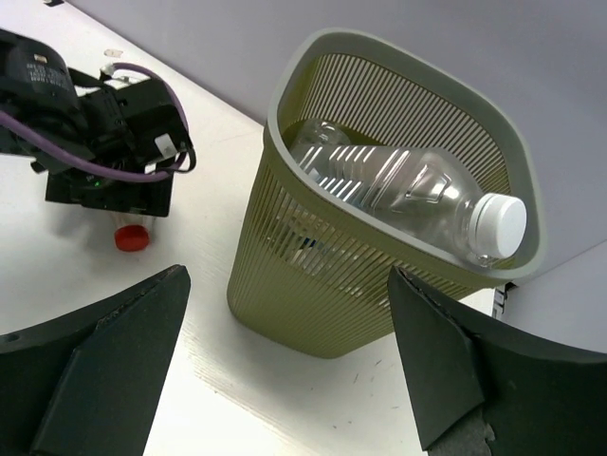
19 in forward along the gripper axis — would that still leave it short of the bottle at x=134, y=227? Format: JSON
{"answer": false}
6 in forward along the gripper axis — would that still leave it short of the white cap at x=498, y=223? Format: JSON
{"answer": false}
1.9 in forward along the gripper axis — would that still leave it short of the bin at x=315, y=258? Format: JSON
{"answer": true}
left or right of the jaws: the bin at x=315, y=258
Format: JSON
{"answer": "right"}
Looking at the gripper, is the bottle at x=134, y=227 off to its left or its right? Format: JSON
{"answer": "left"}
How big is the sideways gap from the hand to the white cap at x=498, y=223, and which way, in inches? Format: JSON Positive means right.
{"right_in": 4.9}
